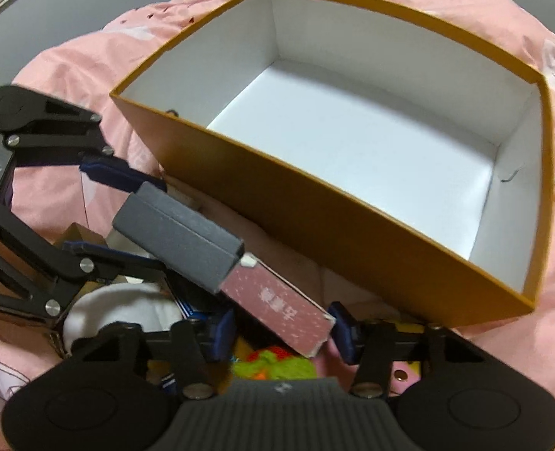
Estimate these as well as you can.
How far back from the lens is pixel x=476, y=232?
~21.3 cm

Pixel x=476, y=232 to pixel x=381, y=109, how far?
~16.1 cm

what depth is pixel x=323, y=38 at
~27.5 cm

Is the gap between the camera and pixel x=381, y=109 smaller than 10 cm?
no

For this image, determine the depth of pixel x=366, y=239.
~13.5 cm

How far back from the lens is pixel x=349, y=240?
~14.8 cm

